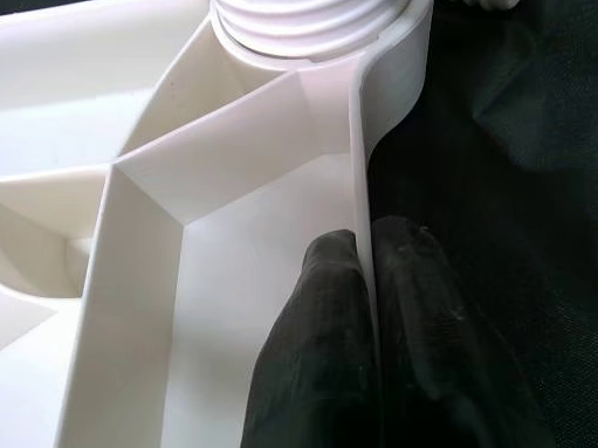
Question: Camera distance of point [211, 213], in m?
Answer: 0.146 m

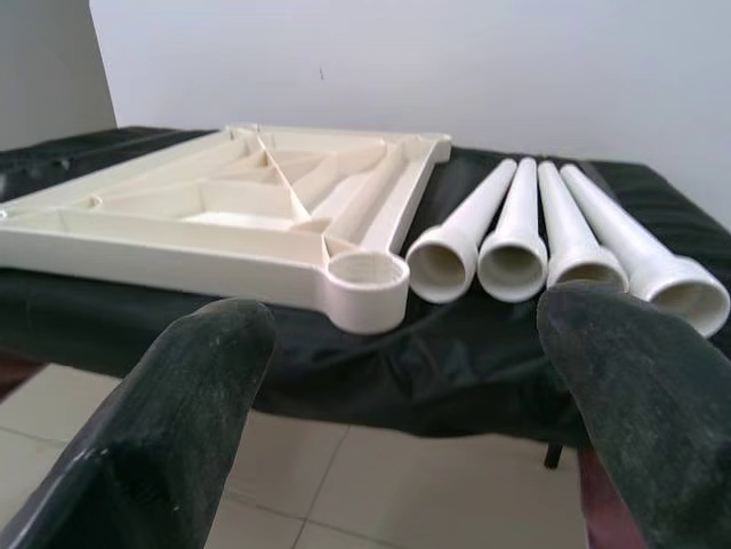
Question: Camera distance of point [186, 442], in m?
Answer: 0.063 m

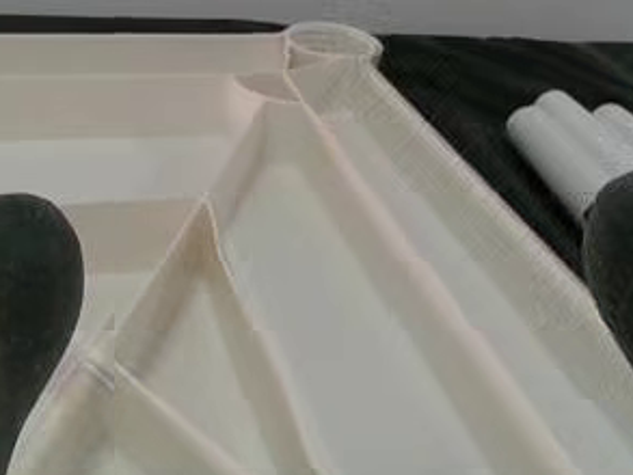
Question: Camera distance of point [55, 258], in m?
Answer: 0.094 m

